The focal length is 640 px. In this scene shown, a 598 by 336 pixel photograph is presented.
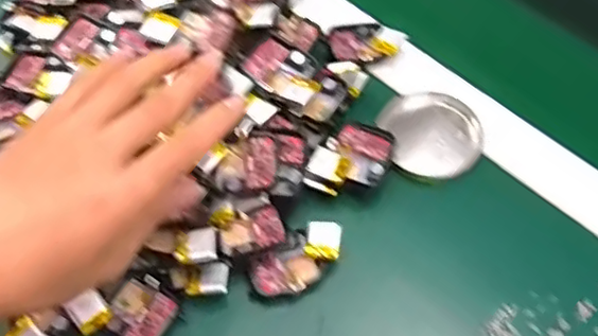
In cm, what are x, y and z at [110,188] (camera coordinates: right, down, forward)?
(-8.3, 0.9, 28.6)

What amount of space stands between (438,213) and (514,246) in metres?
0.048

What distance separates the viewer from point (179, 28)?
39.6 centimetres

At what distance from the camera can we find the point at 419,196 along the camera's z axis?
15.57 inches

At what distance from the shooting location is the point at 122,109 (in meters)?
0.313

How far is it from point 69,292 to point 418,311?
0.188 metres

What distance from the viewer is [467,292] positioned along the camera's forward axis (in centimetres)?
36.9

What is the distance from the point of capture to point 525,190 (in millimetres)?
400

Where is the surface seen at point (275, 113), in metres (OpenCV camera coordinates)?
(-0.015, -0.034, 0.410)

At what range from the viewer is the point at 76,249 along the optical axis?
28.5cm

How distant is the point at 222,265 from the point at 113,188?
96mm

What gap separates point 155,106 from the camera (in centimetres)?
32.1

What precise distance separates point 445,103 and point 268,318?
183 mm

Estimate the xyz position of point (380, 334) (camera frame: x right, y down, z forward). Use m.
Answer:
(0.045, 0.093, 0.358)

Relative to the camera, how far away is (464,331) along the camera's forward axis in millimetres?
357

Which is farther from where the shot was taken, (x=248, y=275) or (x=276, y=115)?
(x=276, y=115)

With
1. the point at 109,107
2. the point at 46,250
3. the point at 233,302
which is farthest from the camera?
the point at 233,302

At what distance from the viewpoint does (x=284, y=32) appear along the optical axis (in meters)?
0.446

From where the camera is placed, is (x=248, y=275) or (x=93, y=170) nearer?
(x=93, y=170)

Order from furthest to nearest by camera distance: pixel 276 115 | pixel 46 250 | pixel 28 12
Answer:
pixel 28 12, pixel 276 115, pixel 46 250

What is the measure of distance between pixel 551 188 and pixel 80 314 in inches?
11.41

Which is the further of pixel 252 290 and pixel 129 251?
pixel 252 290

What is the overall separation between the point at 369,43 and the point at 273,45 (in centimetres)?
7.9
